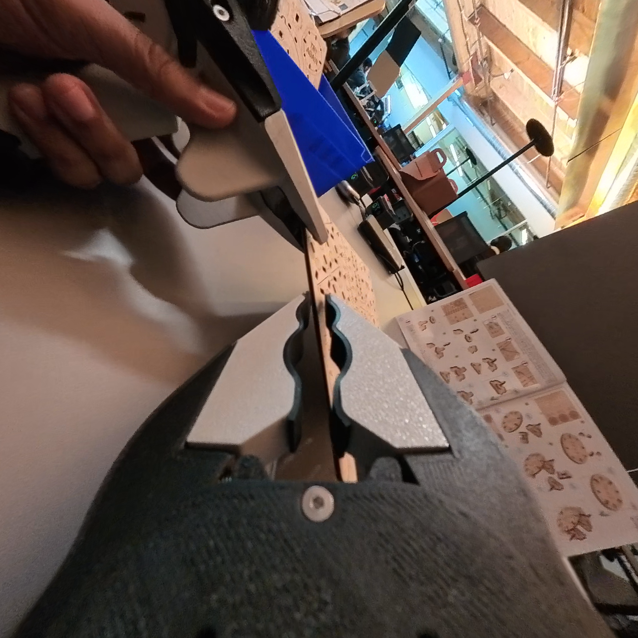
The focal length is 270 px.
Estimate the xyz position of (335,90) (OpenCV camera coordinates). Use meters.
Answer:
(0.084, -1.142, 1.339)

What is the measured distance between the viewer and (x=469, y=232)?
243.3 centimetres

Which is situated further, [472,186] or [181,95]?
[472,186]

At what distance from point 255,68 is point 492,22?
7998 millimetres

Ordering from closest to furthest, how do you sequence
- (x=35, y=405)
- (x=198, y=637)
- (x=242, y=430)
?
(x=198, y=637) → (x=242, y=430) → (x=35, y=405)

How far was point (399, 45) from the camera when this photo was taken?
2.119 meters

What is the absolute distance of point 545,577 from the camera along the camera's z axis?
0.044 metres

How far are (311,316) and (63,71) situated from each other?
0.655 feet

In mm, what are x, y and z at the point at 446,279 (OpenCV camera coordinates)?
(915, -284, 1916)

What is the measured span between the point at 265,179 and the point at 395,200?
228.7cm

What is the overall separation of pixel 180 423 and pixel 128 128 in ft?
0.454

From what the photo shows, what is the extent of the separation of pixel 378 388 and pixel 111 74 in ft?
0.543

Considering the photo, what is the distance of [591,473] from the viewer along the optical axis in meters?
0.333

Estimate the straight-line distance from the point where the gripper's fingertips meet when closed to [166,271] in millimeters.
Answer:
94

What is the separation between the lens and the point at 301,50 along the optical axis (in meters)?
0.402

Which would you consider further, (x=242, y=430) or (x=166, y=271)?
(x=166, y=271)

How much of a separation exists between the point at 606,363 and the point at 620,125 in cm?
501.9

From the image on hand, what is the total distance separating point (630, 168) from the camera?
3056 millimetres

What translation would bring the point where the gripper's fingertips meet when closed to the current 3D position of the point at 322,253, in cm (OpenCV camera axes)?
(0.2, -2.7, 1.5)

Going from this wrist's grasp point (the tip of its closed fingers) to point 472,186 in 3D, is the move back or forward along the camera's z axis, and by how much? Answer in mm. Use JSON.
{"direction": "forward", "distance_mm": 2777}

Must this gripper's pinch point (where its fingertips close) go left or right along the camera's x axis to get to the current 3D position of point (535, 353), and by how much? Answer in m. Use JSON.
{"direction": "right", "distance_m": 0.310}

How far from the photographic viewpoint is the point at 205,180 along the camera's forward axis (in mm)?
122

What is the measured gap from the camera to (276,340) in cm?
9.7

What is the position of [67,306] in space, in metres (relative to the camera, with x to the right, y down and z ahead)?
(-0.110, -0.005, 0.117)

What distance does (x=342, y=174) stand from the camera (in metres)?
0.404

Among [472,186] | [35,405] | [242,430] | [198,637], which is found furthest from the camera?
[472,186]

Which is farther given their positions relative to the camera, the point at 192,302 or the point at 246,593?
the point at 192,302
